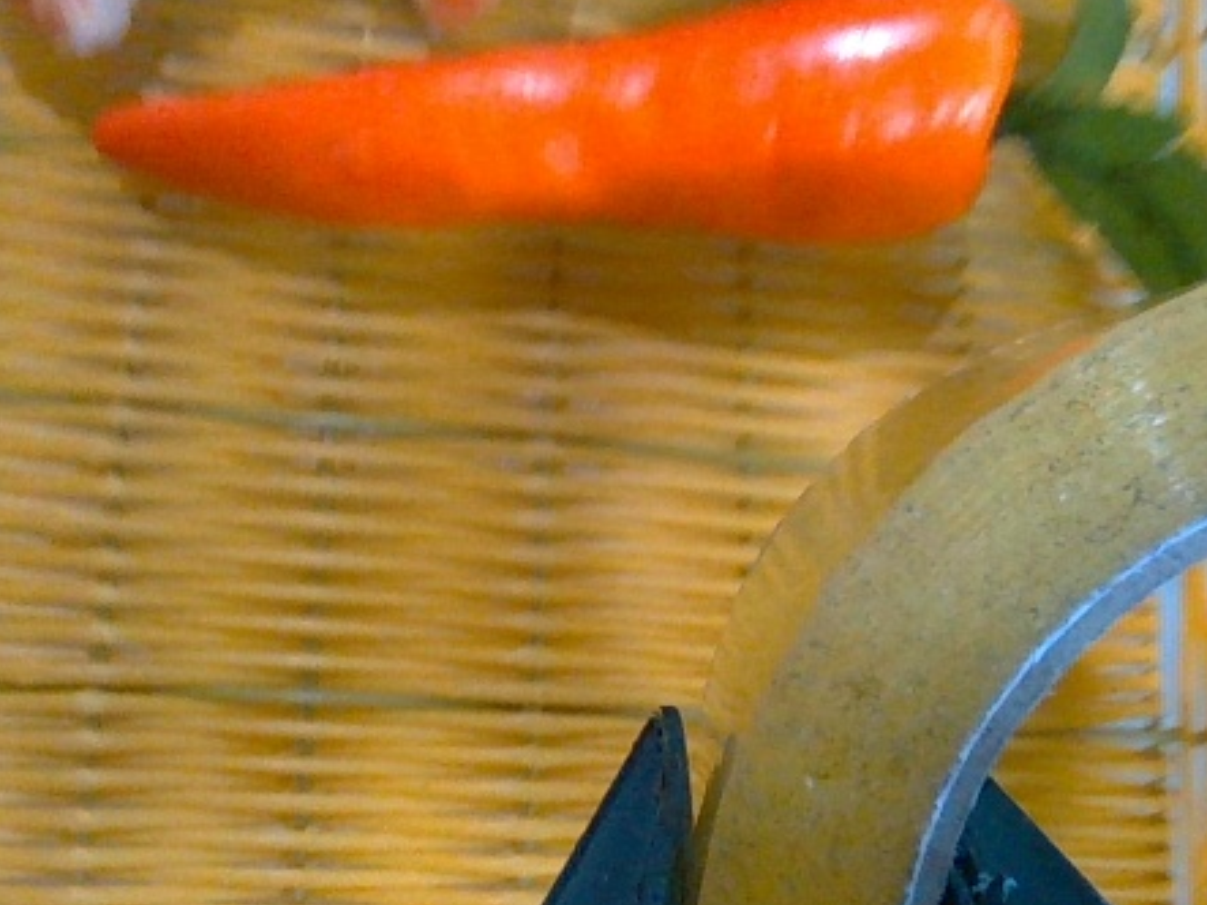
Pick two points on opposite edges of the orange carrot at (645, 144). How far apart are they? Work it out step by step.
Physical size ≈ 11.9 cm
Endpoints: (245, 206), (1009, 88)
Apparent size = √((1009 - 245)² + (206 - 88)²) = 773 px
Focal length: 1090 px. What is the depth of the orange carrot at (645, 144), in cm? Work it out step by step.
Depth = focal length · physical size / apparent size = 1090 · 11.9 / 773 = 16.8 cm
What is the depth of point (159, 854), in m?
0.166
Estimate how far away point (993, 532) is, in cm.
7.4
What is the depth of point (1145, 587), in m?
0.074
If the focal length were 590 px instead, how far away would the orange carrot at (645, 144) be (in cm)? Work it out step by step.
Depth = focal length · physical size / apparent size = 590 · 11.9 / 773 = 9.1 cm
